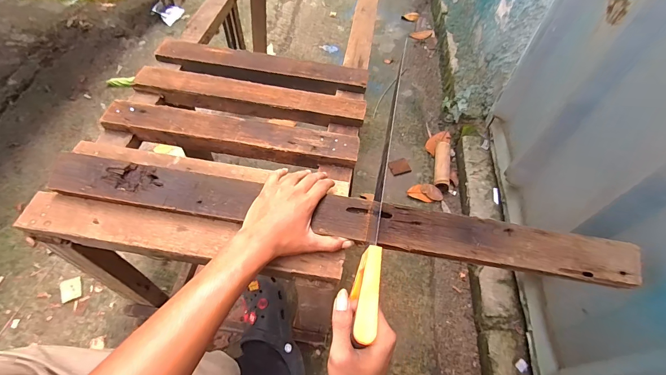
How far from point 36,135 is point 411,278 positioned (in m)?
1.276

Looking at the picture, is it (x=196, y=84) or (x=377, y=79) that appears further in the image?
(x=377, y=79)

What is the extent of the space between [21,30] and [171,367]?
5.810 ft

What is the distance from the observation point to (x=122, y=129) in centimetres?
59.7

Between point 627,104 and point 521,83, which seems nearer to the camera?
point 627,104

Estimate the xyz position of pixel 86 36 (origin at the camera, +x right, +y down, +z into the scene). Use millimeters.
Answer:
(-1021, -622, 1386)

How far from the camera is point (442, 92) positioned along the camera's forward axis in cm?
137.8

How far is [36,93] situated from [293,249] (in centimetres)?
133.2

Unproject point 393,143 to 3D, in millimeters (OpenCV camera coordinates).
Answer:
(216, -158, 1194)

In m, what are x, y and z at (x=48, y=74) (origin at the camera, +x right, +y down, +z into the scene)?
(-1.070, -0.426, 1.261)

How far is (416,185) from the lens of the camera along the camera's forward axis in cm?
106.6

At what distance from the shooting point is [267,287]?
0.693 meters

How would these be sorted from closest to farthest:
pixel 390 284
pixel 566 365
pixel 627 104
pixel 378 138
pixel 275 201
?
1. pixel 275 201
2. pixel 627 104
3. pixel 566 365
4. pixel 390 284
5. pixel 378 138

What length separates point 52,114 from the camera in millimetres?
1158

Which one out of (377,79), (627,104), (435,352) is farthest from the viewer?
(377,79)

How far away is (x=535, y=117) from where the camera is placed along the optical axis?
0.825 metres

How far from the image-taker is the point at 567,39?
0.747m

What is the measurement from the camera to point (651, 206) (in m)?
0.499

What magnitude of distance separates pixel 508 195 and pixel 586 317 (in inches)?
15.64

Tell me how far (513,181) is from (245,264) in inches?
30.29

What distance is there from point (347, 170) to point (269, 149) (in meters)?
0.141

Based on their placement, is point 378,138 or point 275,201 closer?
point 275,201

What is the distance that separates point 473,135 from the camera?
1.160m
